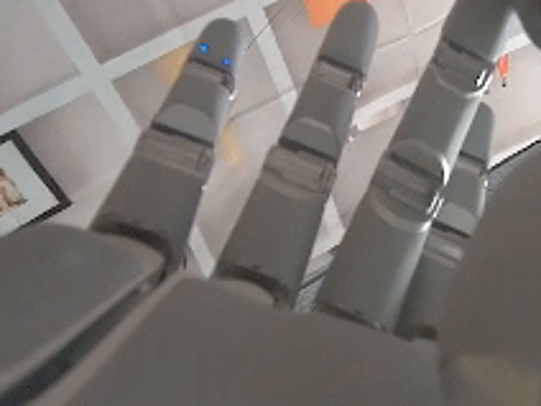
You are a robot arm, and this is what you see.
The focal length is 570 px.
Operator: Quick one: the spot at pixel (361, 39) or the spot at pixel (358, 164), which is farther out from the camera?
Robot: The spot at pixel (358, 164) is further.
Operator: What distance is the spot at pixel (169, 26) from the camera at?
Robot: The camera is 22.8 in from the spot at pixel (169, 26).
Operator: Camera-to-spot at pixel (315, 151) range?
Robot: I'd say 5.5 in.
